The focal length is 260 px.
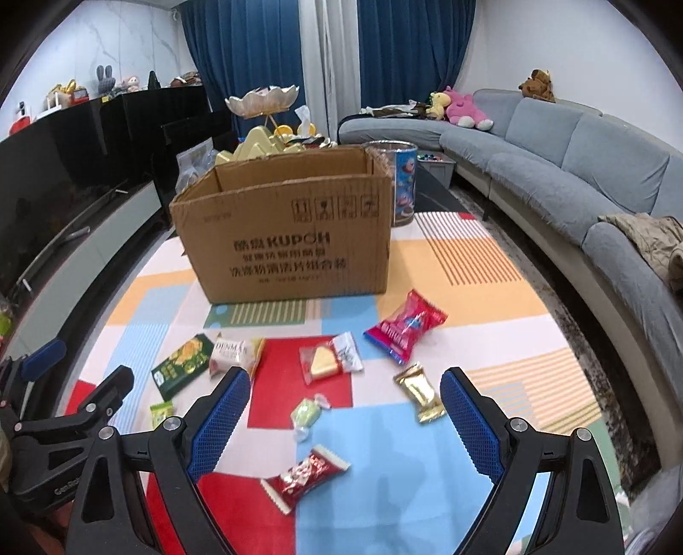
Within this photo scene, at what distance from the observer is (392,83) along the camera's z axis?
1.960m

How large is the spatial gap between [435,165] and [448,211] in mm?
1270

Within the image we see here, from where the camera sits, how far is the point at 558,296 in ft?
2.692

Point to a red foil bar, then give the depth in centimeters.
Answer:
(304,473), 15.8 centimeters

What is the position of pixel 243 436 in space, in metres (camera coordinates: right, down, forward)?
(-0.090, 0.127, 0.197)

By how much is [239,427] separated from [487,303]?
31.4 centimetres

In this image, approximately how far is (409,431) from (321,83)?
9.032 ft

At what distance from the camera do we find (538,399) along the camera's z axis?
196mm

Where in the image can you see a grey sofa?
(576, 171)

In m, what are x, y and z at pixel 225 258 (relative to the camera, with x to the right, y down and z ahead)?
(-0.134, -0.039, 0.270)

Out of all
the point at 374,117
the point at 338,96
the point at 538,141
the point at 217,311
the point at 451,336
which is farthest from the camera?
the point at 338,96

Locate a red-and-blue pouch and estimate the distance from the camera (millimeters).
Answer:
[406, 327], 246 millimeters

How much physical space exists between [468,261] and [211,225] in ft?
1.153

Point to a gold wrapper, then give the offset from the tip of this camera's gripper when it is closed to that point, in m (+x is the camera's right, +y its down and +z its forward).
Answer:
(421, 392), offset (0.065, 0.049, 0.082)

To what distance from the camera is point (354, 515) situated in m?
0.145

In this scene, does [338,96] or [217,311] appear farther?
[338,96]

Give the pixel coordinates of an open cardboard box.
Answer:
(290,239)

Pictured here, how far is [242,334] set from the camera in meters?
0.287

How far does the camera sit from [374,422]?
20.6 centimetres

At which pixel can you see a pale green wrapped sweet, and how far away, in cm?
(308,413), 20.5 cm

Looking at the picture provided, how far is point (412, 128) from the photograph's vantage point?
5.258 feet

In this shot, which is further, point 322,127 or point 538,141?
point 322,127

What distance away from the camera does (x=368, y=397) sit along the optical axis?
0.225m
